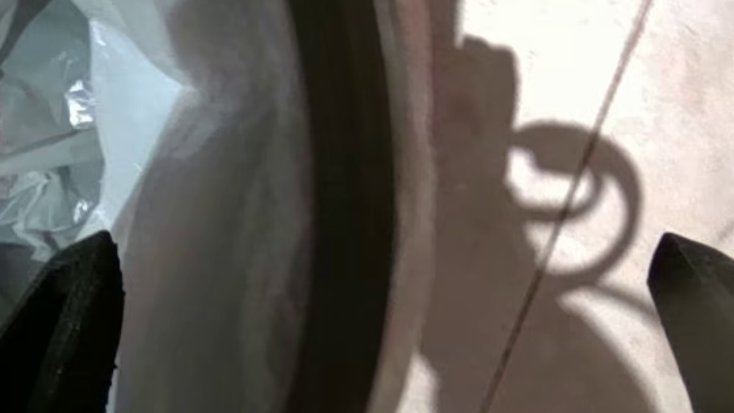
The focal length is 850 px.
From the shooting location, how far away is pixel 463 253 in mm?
405

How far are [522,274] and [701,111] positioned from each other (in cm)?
10.6

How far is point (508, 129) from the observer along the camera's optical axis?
0.39 m

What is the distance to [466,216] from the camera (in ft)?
1.32

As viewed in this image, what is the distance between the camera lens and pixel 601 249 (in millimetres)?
399

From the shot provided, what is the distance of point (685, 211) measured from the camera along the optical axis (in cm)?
39.2

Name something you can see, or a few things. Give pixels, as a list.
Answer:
- ring (334, 209)

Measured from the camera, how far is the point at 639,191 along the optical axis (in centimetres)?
39.2

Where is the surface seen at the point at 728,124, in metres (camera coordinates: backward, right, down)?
(-0.382, 0.156, -0.035)

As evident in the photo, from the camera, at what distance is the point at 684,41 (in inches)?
14.83

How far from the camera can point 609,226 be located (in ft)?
1.30

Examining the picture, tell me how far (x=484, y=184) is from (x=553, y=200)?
32 millimetres

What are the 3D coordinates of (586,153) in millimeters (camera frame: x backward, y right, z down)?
(-390, 97, -23)
